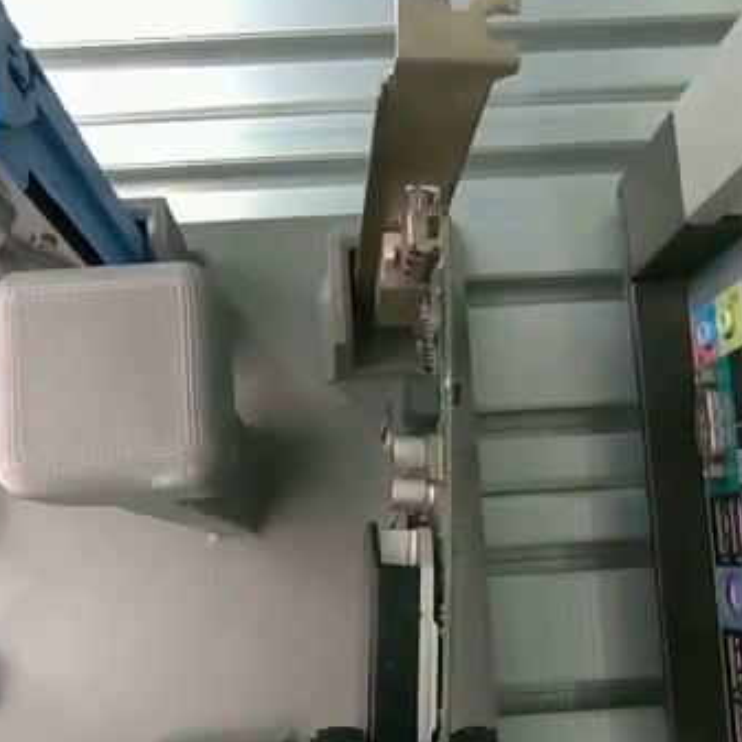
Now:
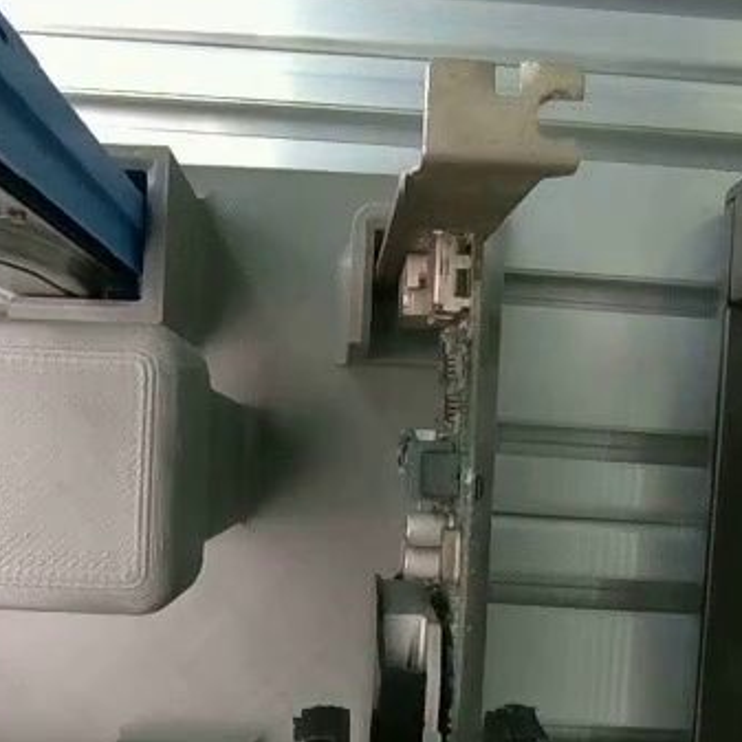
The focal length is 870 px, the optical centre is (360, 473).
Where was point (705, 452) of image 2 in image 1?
[635, 416]
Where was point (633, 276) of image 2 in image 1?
[551, 273]
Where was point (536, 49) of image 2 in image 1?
hidden
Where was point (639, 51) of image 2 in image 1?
[528, 87]
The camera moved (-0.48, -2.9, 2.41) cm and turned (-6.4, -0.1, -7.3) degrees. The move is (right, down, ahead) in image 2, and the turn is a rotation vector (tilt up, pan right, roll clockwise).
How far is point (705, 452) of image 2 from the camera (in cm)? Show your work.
Same point in image 1: (635, 416)
Lens distortion: small
Without the rotation = (635, 416) rotated by (6.4, 0.1, 7.3) degrees = (651, 354)
Shift in y = 354 - 452 = -98 px
Pixels from centre = 354 - 473 = -119 px
Depth = (focal length · move down - pixels from centre · move ahead) / shift = (870 · (-2.9) - (-119) · 2.41) / (-98) = (-2523 - (-286.79)) / (-98) = -2236.21 / (-98) = 22.8 cm
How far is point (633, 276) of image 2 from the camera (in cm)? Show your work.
Same point in image 1: (551, 273)
Lens distortion: small
Without the rotation = (551, 273) rotated by (6.4, 0.1, 7.3) degrees = (590, 195)
Shift in y = 195 - 276 = -81 px
Pixels from centre = 195 - 473 = -278 px
Depth = (focal length · move down - pixels from centre · move ahead) / shift = (870 · (-2.9) - (-278) · 2.41) / (-81) = (-2523 - (-669.98)) / (-81) = -1853.02 / (-81) = 22.9 cm
